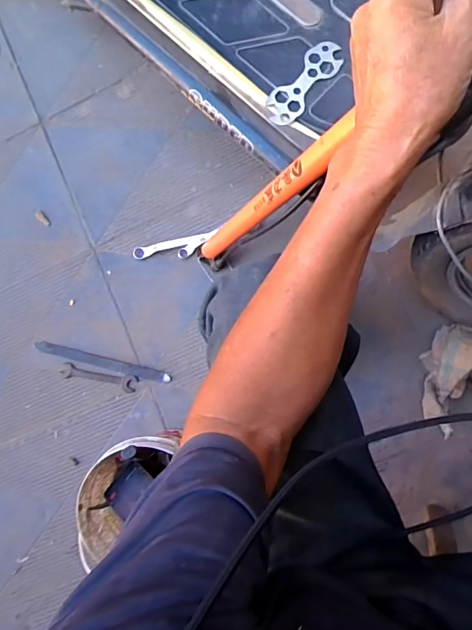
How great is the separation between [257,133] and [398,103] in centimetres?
38.6

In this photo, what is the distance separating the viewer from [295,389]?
1.035ft

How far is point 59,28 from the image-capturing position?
3.346 feet

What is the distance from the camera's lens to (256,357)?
309mm

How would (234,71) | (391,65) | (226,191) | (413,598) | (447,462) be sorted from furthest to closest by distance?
(226,191)
(447,462)
(234,71)
(413,598)
(391,65)

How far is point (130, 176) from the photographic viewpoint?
91.8 centimetres

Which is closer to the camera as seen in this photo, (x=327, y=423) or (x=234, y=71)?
(x=327, y=423)

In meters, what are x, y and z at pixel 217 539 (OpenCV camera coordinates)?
(-0.010, 0.124, 0.246)

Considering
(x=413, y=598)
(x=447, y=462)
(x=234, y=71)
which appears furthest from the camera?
(x=447, y=462)

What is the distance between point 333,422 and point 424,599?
0.176 meters

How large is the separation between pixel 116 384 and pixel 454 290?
0.663m

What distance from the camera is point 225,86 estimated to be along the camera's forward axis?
0.578m

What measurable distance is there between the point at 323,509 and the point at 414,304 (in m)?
0.522

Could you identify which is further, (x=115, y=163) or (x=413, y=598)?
(x=115, y=163)

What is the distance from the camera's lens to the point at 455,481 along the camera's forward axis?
0.797 meters

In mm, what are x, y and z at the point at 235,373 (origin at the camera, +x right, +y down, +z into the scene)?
(0, 41, 315)

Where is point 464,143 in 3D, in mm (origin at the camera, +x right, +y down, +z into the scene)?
(422, -317, 822)

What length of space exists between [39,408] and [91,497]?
0.306 metres

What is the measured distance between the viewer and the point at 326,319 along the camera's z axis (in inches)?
12.13

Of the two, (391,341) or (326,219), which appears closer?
(326,219)

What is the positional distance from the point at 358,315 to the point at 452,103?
0.615 metres

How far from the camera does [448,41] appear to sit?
237 mm

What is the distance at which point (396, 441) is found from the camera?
2.710ft
